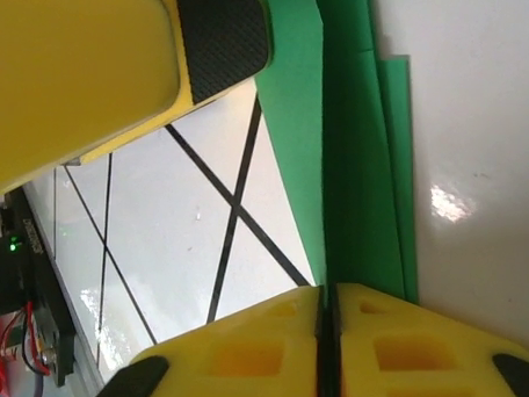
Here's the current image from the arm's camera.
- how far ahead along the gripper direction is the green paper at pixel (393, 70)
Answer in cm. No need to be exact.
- 1 cm
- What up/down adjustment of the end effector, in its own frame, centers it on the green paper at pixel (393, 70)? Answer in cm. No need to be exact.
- 5 cm up
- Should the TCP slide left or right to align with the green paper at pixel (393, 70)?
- Right
